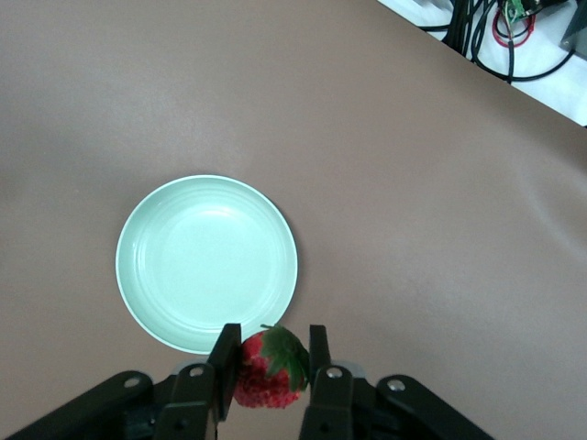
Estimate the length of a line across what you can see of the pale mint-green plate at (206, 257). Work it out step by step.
Actual size ~ 19.6 cm
Edge pixels: (122, 294), (287, 227)
Apparent size = sqrt((287 - 122)**2 + (294 - 227)**2) = 178 px
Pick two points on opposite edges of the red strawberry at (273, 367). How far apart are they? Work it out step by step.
Actual size ~ 3.1 cm
Edge pixels: (267, 407), (281, 326)
Apparent size = sqrt((281 - 267)**2 + (407 - 326)**2) = 82 px
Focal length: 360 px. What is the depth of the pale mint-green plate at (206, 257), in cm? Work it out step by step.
Distance = focal length * actual size / apparent size = 360 * 19.6 / 178 = 39.6 cm
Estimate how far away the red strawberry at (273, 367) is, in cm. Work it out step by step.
Distance = focal length * actual size / apparent size = 360 * 3.1 / 82 = 13.6 cm
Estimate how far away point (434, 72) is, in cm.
40.9
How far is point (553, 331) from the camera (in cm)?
43.1
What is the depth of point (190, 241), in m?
0.41
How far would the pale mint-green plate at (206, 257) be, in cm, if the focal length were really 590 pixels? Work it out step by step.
Distance = focal length * actual size / apparent size = 590 * 19.6 / 178 = 65.0 cm
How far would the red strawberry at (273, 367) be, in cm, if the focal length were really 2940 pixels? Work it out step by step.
Distance = focal length * actual size / apparent size = 2940 * 3.1 / 82 = 111.1 cm
